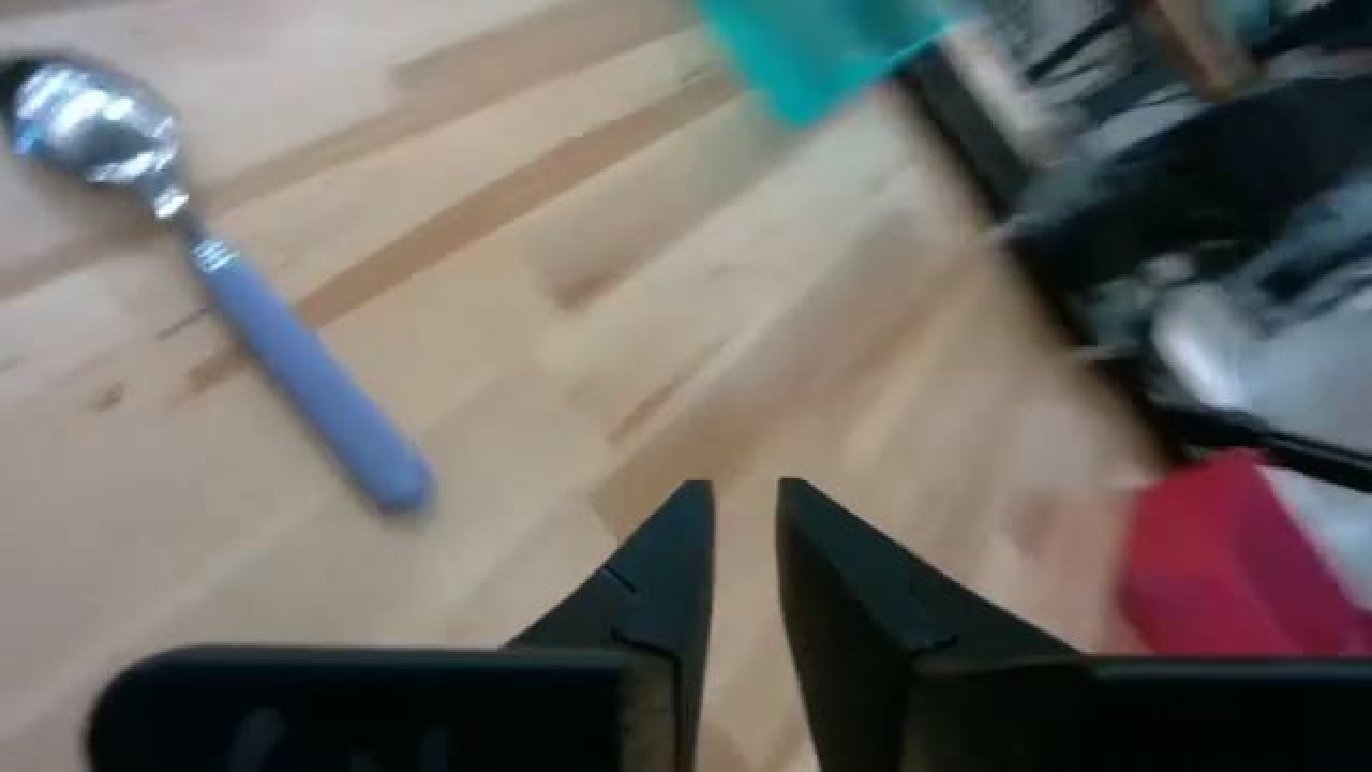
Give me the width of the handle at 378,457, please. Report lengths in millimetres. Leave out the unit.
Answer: 15
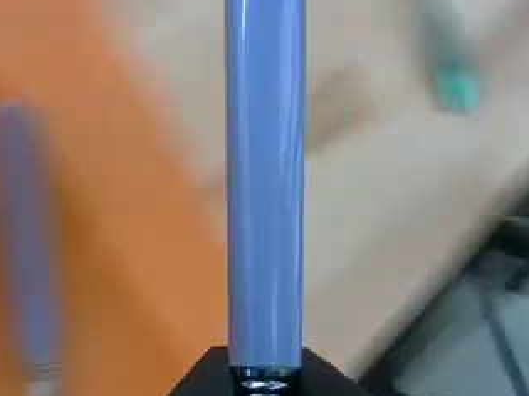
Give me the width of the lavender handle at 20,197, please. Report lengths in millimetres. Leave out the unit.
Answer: 17
